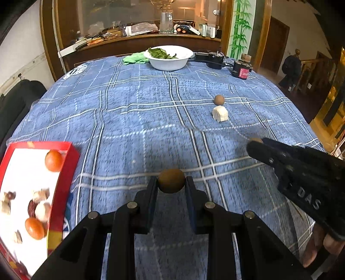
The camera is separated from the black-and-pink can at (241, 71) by 33 centimetres.
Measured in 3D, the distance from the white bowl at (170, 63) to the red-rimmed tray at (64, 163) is 33 centimetres.
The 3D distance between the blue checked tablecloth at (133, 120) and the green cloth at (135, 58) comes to 35 centimetres.
